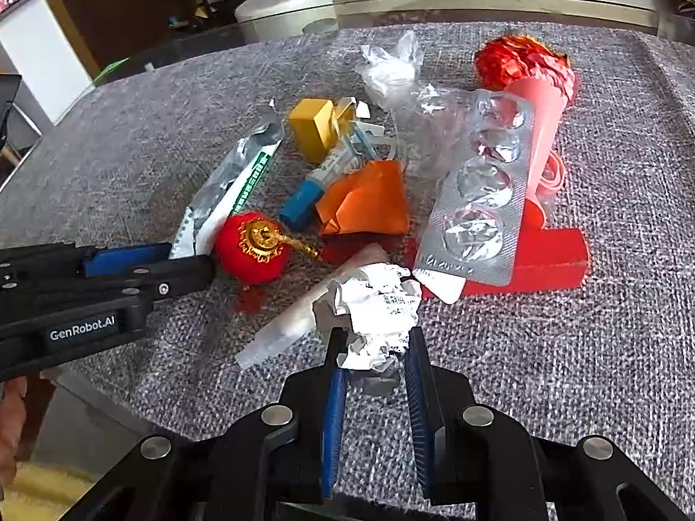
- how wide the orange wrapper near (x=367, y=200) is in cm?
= 4.1
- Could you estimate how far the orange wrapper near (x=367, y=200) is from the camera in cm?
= 18.5
